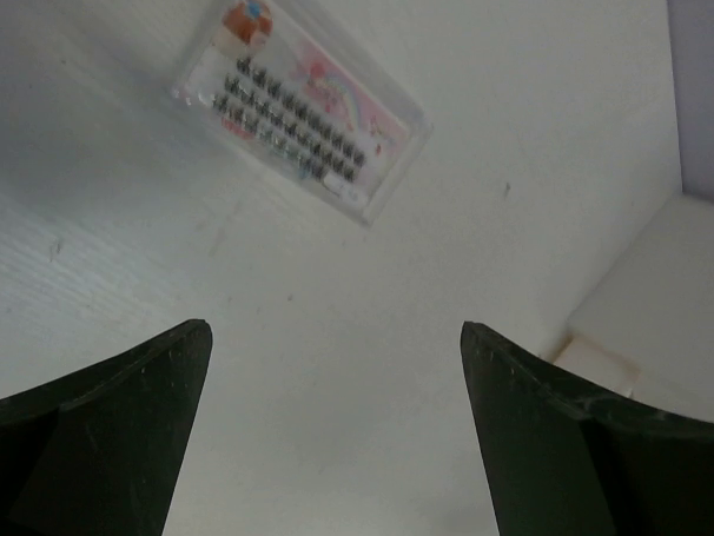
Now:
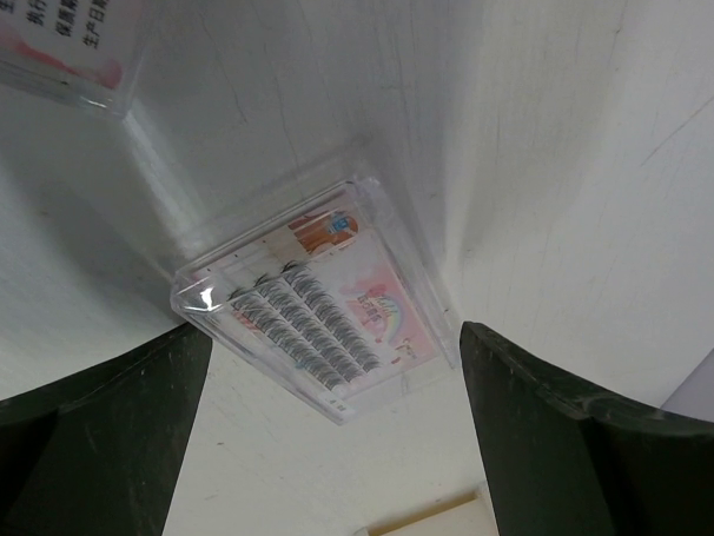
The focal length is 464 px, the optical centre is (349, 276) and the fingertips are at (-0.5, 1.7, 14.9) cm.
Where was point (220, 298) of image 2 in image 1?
[209, 109]
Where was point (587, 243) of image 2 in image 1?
out of view
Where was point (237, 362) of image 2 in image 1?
[253, 180]
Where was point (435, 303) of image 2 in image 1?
[370, 72]
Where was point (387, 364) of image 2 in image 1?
[373, 156]
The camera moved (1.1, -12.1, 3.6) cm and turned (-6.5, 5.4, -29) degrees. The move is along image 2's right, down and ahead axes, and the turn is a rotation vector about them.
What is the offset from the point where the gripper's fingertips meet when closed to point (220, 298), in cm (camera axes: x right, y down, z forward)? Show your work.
Match in image 1: (209, 109)
Lens distortion: small
Without the rotation = (209, 109) rotated by (6.5, -5.4, 29) degrees = (274, -20)
Parallax in y = -20 - 298 = -318 px
Pixels from centre = -20 - 276 = -296 px
Depth = (focal length * move down - pixels from centre * move ahead) / parallax = (464 * (-12.1) - (-296) * 3.6) / (-318) = (-5614.4 - (-1065.6)) / (-318) = -4548.8 / (-318) = 14.3 cm
Right of the camera = (x - centre x) * depth / focal length = (220 - 349) * 14.3 / 464 = -4.0 cm
Down from the camera = (y - centre y) * depth / focal length = (298 - 276) * 14.3 / 464 = 0.7 cm
Offset = (right, down, depth) - fingertips = (-4.0, 0.7, 14.3) - (-0.5, 1.7, 14.9) = (-3.5, -1.0, -0.6) cm
Would the fingertips close on that exact spot? maybe
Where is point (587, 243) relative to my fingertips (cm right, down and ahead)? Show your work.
Match in image 1: out of view, so can't triangulate
Depth by eye ≈ 17.8 cm
Right of the camera = (x - centre x) * depth / focal length = (587 - 349) * 17.8 / 464 = 9.1 cm
Down from the camera = (y - centre y) * depth / focal length = (243 - 276) * 17.8 / 464 = -1.3 cm
Offset = (right, down, depth) - fingertips = (9.1, -1.3, 17.8) - (-0.5, 1.7, 14.9) = (9.6, -3.0, 2.9) cm
Would the fingertips close on that exact spot? no
